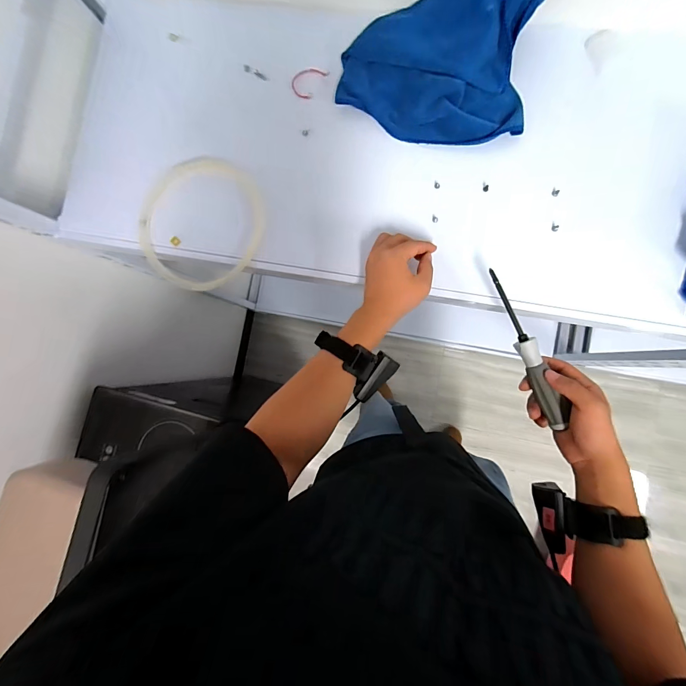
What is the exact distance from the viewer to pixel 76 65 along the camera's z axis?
583 mm

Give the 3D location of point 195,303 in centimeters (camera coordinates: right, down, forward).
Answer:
(-39.8, -10.8, 97.5)

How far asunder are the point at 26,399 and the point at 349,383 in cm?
55.1

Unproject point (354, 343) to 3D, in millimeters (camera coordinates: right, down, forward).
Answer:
(16, 0, 410)

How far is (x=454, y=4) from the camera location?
41.7 centimetres

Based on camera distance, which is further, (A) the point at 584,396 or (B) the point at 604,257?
(B) the point at 604,257

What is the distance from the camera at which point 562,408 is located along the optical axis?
1.282 feet

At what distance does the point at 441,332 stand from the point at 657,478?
3.071 feet

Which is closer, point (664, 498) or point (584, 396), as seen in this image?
point (584, 396)

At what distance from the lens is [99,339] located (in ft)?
2.356

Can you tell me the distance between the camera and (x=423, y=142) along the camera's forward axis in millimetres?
473

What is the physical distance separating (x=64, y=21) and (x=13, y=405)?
1.961 ft

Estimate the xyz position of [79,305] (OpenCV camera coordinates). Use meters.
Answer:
(-0.480, -0.070, 0.666)

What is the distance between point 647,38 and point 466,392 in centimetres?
106.1

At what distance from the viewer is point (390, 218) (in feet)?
1.573

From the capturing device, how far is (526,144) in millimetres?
451

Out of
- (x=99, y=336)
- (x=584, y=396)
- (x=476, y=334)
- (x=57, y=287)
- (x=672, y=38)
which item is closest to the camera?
(x=584, y=396)

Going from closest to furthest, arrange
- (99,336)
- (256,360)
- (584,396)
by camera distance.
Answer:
(584,396) < (99,336) < (256,360)

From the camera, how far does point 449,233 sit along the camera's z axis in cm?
46.6

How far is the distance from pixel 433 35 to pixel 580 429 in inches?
20.20

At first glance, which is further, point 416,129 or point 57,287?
point 57,287

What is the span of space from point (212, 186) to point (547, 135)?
0.504 m

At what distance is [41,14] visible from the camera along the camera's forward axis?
0.520m
